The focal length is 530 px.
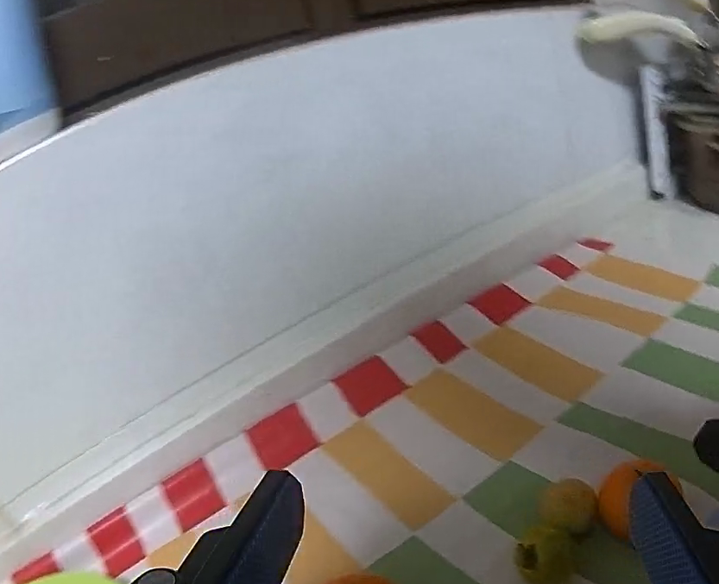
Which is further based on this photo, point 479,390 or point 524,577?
point 479,390

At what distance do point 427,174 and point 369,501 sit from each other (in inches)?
10.07

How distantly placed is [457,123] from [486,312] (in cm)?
16.0

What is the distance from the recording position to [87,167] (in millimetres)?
285

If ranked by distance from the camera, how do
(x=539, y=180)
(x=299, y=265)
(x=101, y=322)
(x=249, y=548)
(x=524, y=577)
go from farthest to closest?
(x=539, y=180), (x=299, y=265), (x=101, y=322), (x=524, y=577), (x=249, y=548)

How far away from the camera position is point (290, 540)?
10.2 centimetres

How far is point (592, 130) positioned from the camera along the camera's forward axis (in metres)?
0.517

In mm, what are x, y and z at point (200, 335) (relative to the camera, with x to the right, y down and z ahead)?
(-108, 28, 347)

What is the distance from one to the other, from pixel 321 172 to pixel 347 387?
0.154 m

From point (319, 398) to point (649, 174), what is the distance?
18.58 inches

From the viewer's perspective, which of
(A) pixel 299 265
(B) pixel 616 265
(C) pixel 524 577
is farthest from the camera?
(B) pixel 616 265

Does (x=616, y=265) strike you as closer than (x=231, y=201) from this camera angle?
No

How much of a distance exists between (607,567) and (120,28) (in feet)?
1.487

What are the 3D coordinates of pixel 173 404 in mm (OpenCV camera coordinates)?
(-129, 73, 342)

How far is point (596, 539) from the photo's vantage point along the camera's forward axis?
0.694 ft

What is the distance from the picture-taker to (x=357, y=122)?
0.375 metres

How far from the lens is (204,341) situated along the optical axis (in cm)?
34.8

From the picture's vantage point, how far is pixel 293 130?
1.155ft

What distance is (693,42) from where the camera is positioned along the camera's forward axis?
1.442 ft

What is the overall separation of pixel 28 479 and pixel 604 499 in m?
0.349

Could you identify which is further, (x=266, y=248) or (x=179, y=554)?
(x=266, y=248)

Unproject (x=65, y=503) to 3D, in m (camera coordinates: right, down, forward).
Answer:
(-0.206, 0.133, 0.298)

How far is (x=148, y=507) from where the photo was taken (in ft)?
1.034
